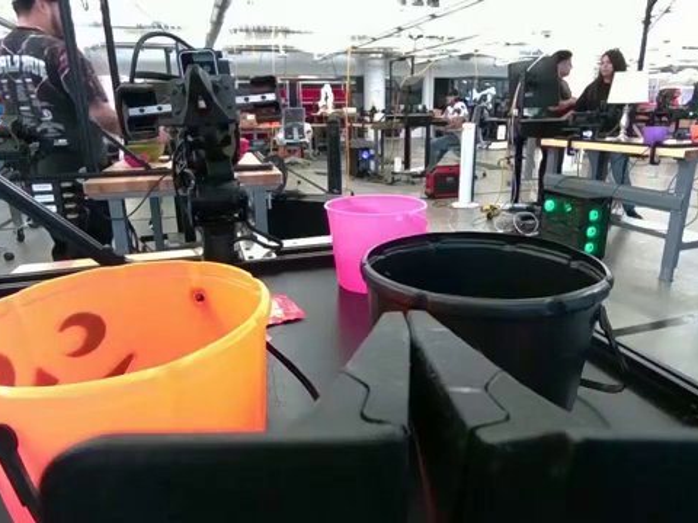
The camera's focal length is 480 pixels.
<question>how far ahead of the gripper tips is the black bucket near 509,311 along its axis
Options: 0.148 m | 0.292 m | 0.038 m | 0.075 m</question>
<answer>0.148 m</answer>
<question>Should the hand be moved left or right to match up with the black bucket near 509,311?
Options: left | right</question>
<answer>right</answer>
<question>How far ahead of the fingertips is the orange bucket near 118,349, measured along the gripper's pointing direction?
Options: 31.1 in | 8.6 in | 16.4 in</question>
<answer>8.6 in</answer>
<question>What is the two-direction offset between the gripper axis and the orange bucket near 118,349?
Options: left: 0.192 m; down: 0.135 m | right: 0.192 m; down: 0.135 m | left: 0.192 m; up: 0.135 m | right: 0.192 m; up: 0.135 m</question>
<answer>left: 0.192 m; down: 0.135 m</answer>
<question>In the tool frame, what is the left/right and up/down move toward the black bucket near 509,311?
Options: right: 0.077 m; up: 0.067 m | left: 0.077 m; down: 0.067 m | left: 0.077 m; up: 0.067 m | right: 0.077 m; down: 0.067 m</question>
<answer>right: 0.077 m; down: 0.067 m</answer>
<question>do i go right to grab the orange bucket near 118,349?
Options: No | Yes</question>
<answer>No</answer>
